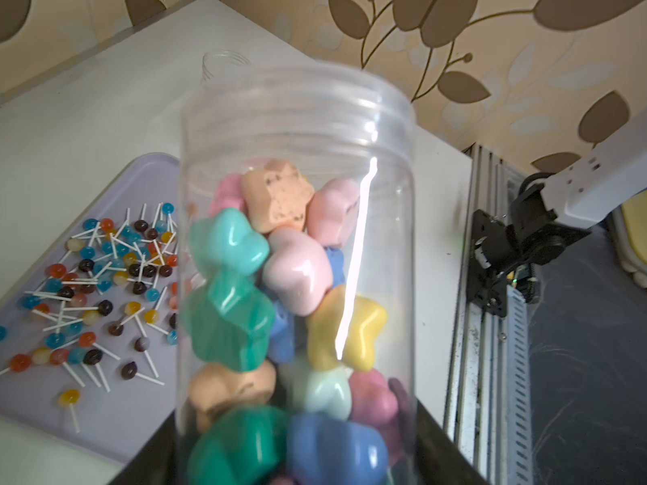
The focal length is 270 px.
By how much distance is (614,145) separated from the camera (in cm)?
34.3

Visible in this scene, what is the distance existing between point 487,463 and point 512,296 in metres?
0.255

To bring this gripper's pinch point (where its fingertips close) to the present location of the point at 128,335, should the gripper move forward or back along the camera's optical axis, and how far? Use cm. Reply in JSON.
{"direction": "forward", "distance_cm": 17.6}

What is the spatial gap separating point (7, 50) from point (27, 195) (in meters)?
0.216

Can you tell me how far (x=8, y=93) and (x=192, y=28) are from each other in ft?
1.079

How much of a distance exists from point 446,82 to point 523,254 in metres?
0.400

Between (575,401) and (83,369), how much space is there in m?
0.661

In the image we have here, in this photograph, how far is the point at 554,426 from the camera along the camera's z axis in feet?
1.356

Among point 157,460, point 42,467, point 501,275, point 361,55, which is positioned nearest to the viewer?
point 157,460

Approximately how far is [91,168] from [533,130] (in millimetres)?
840

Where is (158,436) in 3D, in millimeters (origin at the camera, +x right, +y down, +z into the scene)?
(-42, 46, 65)

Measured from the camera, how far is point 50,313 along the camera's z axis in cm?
25.2

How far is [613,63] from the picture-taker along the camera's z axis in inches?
20.61

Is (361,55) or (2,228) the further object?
(361,55)

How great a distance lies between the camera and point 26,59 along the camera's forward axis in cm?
36.1

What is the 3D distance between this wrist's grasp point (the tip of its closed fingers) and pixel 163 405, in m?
0.247

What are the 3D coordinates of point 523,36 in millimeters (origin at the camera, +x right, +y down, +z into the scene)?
(367, -359, 534)

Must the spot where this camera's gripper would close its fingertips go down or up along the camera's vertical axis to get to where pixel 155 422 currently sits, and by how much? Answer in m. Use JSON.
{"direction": "down", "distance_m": 0.115}

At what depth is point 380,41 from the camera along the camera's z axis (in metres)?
0.613

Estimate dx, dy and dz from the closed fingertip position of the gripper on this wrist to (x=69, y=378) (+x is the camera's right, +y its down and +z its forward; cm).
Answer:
(-23.7, 7.2, 14.6)

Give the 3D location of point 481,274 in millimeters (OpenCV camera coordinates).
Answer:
(267, 51, 488)

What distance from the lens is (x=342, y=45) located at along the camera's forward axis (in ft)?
2.116

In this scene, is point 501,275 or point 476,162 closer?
point 501,275

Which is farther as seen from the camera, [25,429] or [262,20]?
[262,20]

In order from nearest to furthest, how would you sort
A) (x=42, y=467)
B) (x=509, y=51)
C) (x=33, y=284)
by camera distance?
(x=42, y=467), (x=33, y=284), (x=509, y=51)

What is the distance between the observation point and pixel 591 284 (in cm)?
59.6

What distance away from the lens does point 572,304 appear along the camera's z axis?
1.797ft
